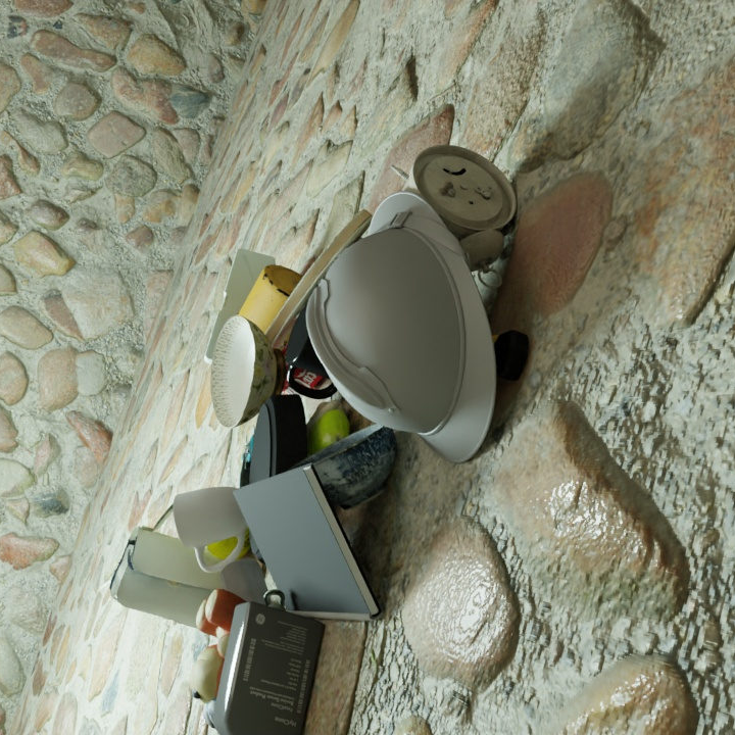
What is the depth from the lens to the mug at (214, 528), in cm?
119.4
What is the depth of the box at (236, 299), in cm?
146.4
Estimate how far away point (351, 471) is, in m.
0.89
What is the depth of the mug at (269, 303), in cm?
135.8
